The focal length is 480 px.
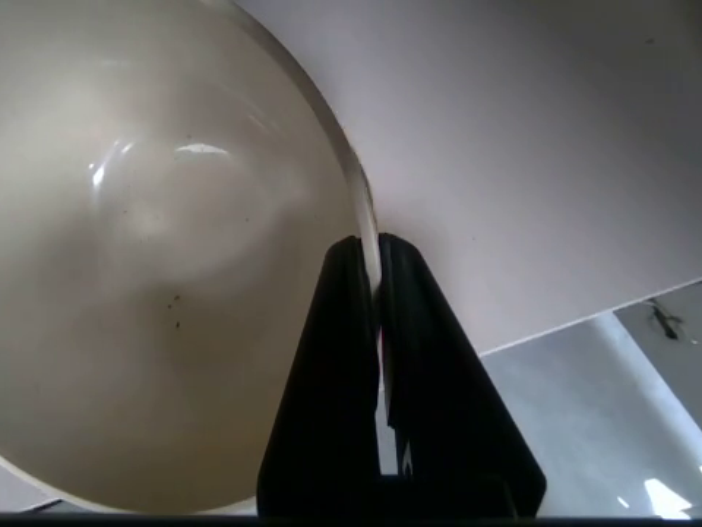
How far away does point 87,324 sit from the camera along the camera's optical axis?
178mm

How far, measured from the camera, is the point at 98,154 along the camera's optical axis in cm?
17.6

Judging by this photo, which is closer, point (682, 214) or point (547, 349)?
point (682, 214)

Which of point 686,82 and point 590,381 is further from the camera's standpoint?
point 590,381

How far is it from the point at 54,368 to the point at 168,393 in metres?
0.041

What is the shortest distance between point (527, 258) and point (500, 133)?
5.7cm

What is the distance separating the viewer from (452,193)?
8.61 inches

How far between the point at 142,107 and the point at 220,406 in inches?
4.34

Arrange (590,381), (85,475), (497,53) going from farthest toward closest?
(590,381)
(497,53)
(85,475)

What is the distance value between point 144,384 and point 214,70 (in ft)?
0.375

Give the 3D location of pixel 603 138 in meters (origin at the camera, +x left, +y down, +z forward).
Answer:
(-0.104, -0.052, 0.201)

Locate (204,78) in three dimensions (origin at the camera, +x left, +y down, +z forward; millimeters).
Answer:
(49, -61, 157)

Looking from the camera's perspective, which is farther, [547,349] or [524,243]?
[547,349]

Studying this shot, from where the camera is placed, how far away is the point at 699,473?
512mm

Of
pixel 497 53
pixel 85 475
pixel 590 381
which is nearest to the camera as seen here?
pixel 85 475

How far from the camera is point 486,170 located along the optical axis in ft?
0.705

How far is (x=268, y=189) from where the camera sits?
0.573 ft

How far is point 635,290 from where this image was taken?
7.50 inches

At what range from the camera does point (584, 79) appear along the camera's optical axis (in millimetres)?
206

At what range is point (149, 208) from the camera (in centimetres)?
18.3

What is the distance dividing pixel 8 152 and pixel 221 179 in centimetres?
7.3

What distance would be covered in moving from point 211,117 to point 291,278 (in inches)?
2.50

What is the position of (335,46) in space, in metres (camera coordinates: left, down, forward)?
(0.008, -0.110, 0.242)
